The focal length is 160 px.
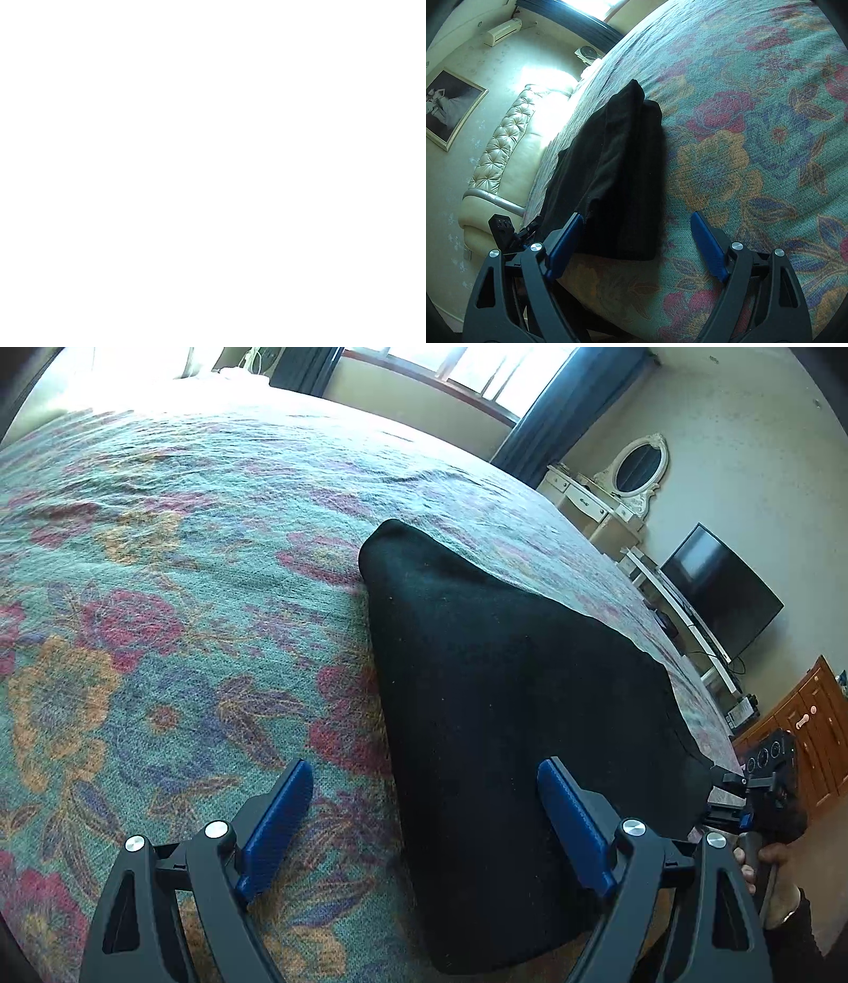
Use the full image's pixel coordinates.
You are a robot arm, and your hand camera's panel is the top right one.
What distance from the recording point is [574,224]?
3.87 inches

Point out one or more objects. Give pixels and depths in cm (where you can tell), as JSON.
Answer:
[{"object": "pants", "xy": [616, 171]}, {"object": "bedspread", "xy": [756, 144], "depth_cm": 8.4}, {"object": "padded cream headboard", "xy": [505, 147], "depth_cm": 100.6}]

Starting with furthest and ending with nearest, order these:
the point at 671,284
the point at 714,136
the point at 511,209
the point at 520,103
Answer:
1. the point at 520,103
2. the point at 511,209
3. the point at 714,136
4. the point at 671,284

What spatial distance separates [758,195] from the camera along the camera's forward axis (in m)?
0.074

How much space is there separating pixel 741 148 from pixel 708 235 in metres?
0.061

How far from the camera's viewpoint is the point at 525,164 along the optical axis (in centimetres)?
106.6

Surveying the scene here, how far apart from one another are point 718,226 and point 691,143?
70mm

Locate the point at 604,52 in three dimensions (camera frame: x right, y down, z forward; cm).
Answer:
(-61.8, -220.3, 233.9)

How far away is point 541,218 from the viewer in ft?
0.905

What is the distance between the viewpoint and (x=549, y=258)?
0.065 m

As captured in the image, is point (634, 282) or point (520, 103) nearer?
point (634, 282)

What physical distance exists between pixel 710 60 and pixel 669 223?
177mm

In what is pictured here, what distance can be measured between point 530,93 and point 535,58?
1.040 m

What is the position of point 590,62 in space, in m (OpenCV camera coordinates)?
(-0.774, -1.809, 2.144)

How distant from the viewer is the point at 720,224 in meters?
0.087

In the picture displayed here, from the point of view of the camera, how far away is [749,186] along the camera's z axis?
81mm

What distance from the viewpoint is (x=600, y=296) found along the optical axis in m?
0.133

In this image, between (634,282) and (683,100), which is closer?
(634,282)
